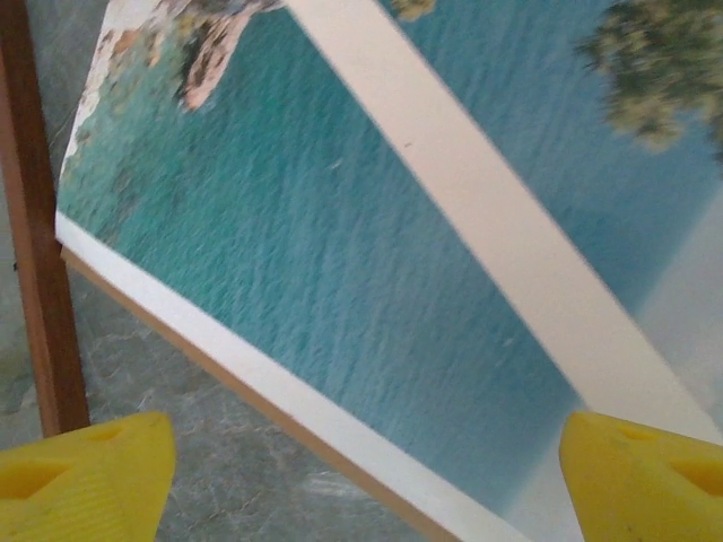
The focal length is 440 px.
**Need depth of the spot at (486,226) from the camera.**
Approx. 14.3 centimeters

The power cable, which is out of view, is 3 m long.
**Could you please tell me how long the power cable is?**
3 m.

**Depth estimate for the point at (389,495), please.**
Approx. 16.5 centimeters

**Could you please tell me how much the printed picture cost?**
I'm sorry, but the photo can't tell me its price.

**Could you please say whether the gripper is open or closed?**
It's open.

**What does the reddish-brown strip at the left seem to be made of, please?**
It seems to be made of wood.

